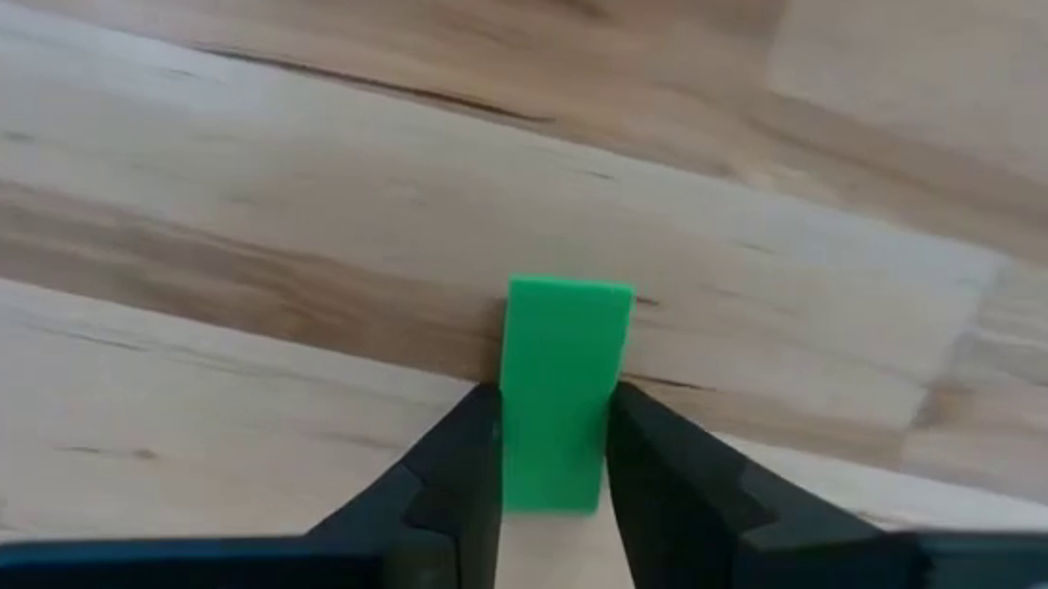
Determine whether the green eraser is narrower than 3.5 centimetres.
Answer:
Yes
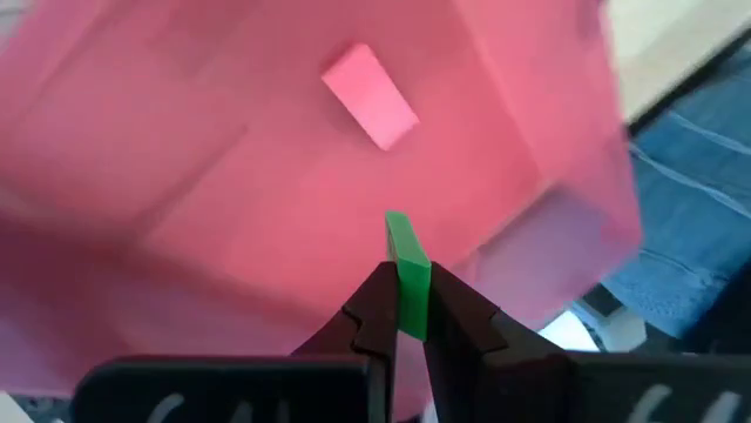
Determine whether the pink eraser near column 358, row 81 is narrower than 5 centimetres.
Answer:
Yes
